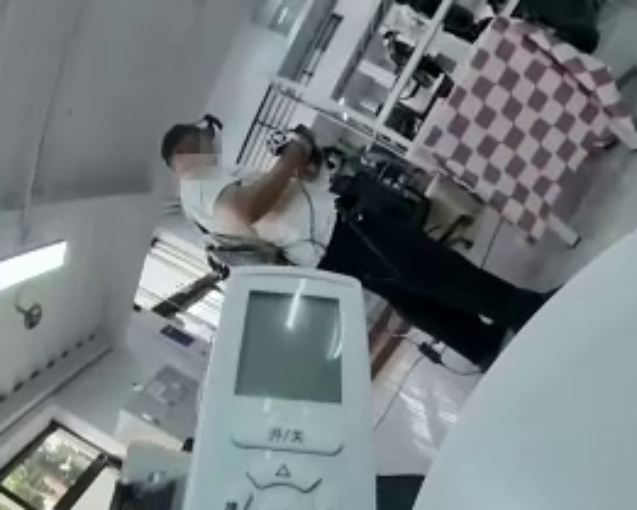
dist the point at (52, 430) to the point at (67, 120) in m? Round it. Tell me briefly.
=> The distance of the point at (52, 430) from the point at (67, 120) is about 2.8 m.
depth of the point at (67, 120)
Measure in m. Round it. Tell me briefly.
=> Seen from the camera, the point at (67, 120) lies at a depth of 2.4 m.
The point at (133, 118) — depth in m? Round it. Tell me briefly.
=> In this image, the depth of the point at (133, 118) is roughly 3.1 m.
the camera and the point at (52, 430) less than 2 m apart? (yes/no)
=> No.
